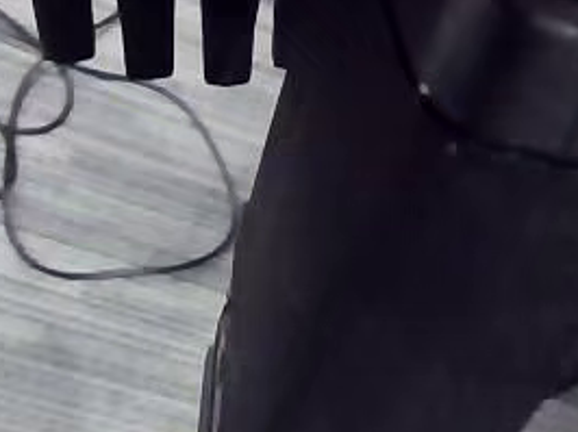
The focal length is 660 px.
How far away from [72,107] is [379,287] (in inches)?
25.12

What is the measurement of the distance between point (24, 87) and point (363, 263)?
2.124ft

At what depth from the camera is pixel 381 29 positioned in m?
0.061

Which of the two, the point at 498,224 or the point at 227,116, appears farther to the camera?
the point at 227,116

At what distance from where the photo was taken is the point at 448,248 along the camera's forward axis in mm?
70

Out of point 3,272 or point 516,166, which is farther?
point 3,272

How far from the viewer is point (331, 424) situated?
0.090 meters

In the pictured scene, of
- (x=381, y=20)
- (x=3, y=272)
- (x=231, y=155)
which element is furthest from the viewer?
(x=231, y=155)

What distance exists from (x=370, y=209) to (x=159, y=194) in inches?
24.28

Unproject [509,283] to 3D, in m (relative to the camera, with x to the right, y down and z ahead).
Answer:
(0.022, 0.007, 0.070)

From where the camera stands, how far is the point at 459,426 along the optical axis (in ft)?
0.289

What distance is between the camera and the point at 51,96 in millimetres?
651

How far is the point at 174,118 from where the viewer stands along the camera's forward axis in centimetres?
70.1

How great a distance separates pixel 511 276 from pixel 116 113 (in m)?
0.650

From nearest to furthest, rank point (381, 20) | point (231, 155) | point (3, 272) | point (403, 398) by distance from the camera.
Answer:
1. point (381, 20)
2. point (403, 398)
3. point (3, 272)
4. point (231, 155)

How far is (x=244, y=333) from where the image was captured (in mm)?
89

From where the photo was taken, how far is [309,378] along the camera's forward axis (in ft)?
0.283

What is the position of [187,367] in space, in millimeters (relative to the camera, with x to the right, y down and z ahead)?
(-96, 140, 630)

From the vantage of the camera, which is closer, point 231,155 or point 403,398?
point 403,398

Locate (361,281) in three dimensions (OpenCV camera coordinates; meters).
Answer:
(0.008, 0.007, 0.077)

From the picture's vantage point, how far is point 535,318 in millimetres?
73

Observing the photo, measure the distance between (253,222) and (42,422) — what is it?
0.546 meters
